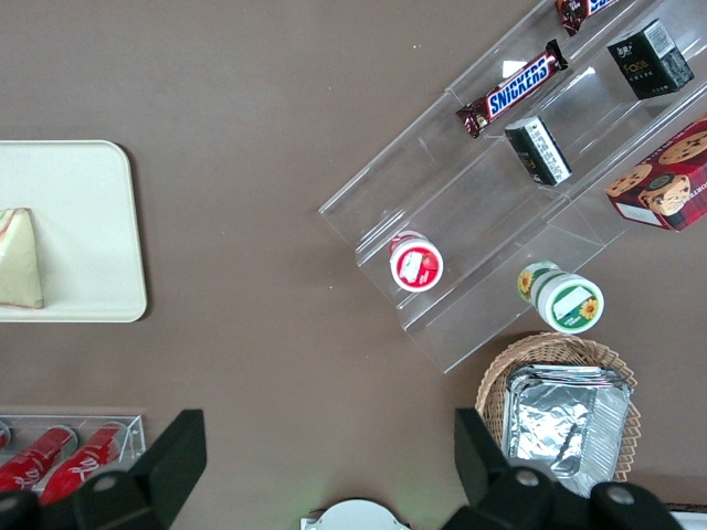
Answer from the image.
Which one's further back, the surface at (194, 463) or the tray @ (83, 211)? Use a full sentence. Of the surface at (194, 463) and the tray @ (83, 211), the more distant from the viewpoint is the tray @ (83, 211).
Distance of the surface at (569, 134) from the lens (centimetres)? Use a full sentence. The surface at (569, 134) is at a depth of 55.6 centimetres.
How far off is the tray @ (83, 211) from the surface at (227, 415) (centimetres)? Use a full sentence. Going straight from the surface at (227, 415) to the tray @ (83, 211) covers 35.7 centimetres.
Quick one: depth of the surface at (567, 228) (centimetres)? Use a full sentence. From the viewpoint of this photo, the surface at (567, 228) is 55.4 centimetres away.
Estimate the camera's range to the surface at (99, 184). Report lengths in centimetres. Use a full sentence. The distance between the lens and the surface at (99, 184) is 58.7 centimetres.
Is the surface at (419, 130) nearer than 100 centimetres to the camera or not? yes
